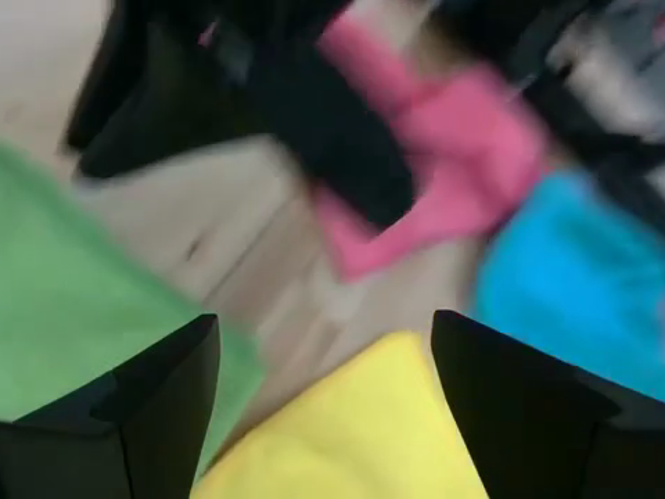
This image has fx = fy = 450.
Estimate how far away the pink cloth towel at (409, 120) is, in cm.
32.7
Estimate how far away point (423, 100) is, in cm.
32.1
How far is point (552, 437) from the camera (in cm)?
6.5
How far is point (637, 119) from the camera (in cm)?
49.2
